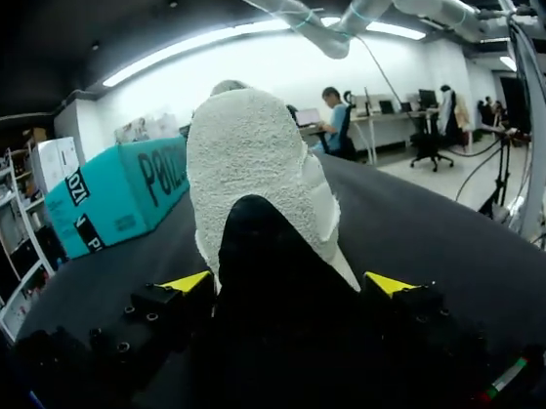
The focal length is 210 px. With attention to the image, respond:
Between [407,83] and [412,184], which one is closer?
[412,184]

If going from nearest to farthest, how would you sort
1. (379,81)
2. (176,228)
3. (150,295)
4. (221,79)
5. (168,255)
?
(150,295)
(168,255)
(176,228)
(221,79)
(379,81)

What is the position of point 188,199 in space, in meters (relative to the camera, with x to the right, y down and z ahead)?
(-0.193, -0.011, 0.442)

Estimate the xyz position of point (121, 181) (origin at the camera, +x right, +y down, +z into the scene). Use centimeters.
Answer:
(-24.4, -3.6, 26.4)

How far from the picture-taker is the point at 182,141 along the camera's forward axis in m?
0.60

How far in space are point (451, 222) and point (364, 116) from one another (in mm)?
3194

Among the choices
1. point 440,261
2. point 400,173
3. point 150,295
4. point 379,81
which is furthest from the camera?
point 379,81

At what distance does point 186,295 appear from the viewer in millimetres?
76

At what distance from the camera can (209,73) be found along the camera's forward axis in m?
2.62

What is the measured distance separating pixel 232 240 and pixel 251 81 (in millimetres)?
3291

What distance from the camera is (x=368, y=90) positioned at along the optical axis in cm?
295.6

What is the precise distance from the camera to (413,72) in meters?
2.87

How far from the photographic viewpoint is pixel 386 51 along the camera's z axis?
2.71m

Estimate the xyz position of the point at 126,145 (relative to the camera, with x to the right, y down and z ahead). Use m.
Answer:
(-0.249, -0.096, 0.273)

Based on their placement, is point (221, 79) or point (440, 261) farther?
point (221, 79)

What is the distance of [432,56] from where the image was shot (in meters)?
2.65

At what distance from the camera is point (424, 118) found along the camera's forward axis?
2.72 m

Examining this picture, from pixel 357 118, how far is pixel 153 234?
10.003 feet

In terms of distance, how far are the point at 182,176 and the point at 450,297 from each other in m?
0.59

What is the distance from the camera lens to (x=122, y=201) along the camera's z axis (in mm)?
275

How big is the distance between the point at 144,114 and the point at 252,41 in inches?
82.82

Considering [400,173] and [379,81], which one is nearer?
[400,173]

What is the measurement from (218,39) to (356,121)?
2538mm
